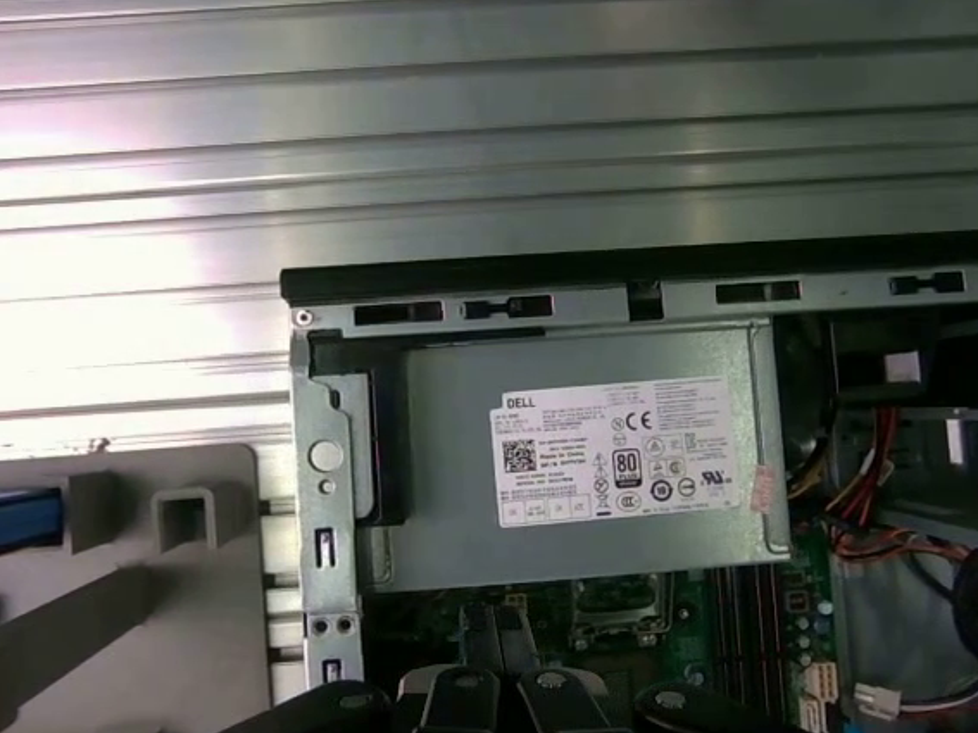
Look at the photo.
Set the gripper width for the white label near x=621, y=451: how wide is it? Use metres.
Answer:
0.042 m
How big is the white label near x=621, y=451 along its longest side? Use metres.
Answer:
0.077 m
